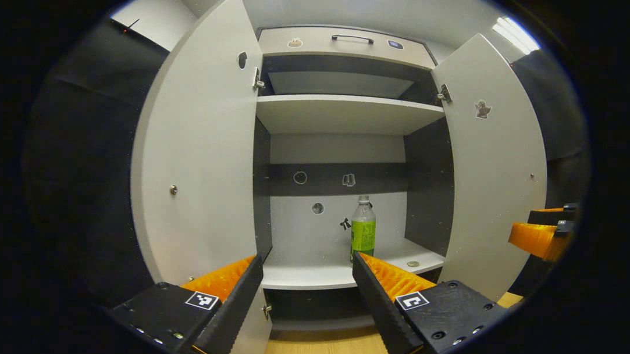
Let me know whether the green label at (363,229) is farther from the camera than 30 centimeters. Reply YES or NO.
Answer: YES
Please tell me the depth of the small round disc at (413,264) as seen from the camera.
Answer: around 38.4 centimeters
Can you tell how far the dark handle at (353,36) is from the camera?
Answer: around 32.2 centimeters
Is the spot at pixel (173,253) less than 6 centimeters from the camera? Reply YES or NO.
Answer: NO
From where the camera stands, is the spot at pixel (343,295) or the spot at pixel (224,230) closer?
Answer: the spot at pixel (224,230)
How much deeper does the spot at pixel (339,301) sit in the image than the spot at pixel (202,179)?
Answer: around 31.1 centimeters
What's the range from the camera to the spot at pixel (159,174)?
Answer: around 10.1 centimeters
